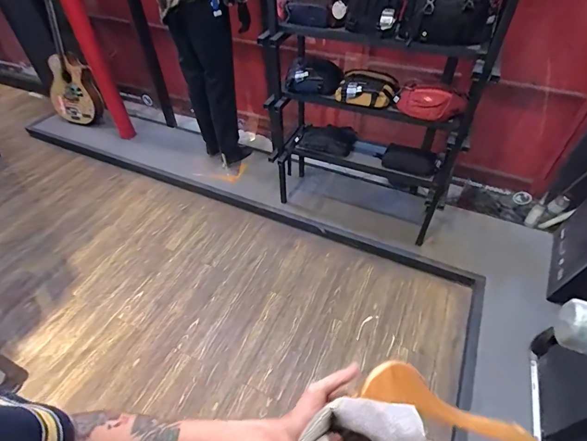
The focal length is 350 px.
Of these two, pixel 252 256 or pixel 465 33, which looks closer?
pixel 465 33

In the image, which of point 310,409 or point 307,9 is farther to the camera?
point 307,9

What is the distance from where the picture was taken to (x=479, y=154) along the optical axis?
7.278 feet

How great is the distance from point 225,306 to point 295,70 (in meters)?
1.16

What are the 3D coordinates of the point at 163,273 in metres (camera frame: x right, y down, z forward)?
(-0.709, 0.289, 1.899)

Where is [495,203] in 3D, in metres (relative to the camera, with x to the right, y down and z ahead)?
(1.169, -0.101, 2.017)

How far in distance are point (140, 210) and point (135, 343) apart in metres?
0.93

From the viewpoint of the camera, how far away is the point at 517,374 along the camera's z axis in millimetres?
1414

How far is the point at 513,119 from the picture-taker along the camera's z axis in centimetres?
202.7

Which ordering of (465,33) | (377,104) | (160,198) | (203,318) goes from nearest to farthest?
(465,33), (377,104), (203,318), (160,198)

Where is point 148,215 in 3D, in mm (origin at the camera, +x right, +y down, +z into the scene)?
(-907, -33, 2173)

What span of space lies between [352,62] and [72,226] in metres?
2.12

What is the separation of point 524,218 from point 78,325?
2.42 meters

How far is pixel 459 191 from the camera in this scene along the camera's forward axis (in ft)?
6.93

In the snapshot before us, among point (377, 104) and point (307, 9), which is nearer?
point (307, 9)

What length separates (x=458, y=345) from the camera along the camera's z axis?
1.54 metres

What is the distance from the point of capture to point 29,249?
2068 millimetres

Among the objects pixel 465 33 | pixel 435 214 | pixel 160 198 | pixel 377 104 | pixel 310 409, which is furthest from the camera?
pixel 160 198

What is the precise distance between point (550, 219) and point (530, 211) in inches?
4.08

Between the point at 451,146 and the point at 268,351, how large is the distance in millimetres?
1165

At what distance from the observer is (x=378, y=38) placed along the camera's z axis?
51.23 inches

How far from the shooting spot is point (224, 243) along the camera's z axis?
6.623 feet

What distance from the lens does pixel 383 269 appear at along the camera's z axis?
187.5 cm
